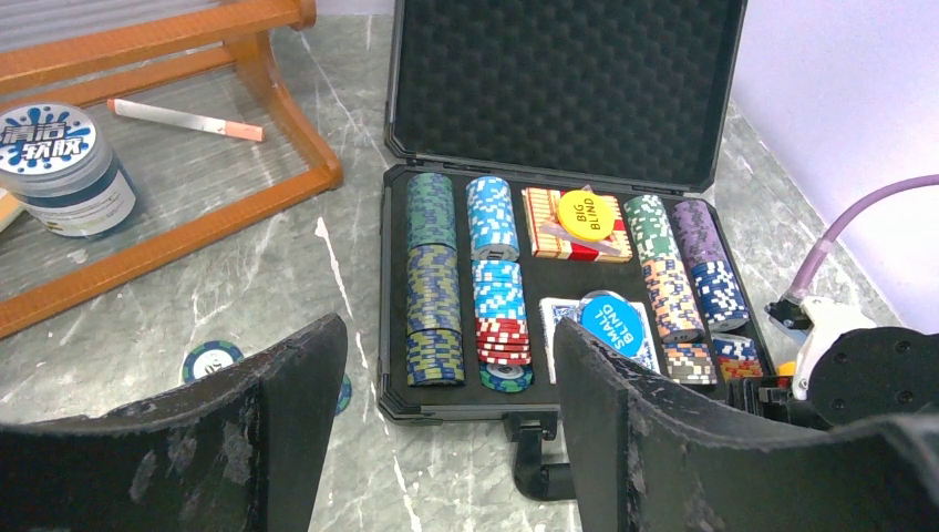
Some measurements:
> The yellow token seen at 585,215, the round blue token seen at 611,320: which is nearer to the fingertips?
(A) the yellow token (B) the round blue token
B
